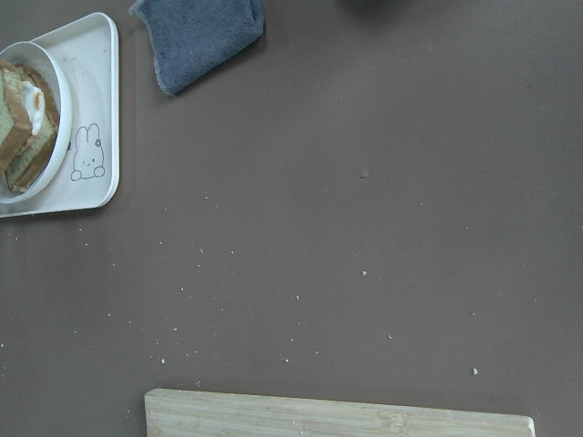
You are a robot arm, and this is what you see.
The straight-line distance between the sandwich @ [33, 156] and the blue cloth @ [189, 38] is 251 millimetres.
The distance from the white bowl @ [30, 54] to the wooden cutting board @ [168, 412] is 467 millimetres.
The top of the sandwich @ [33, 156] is 29 millimetres above the table.
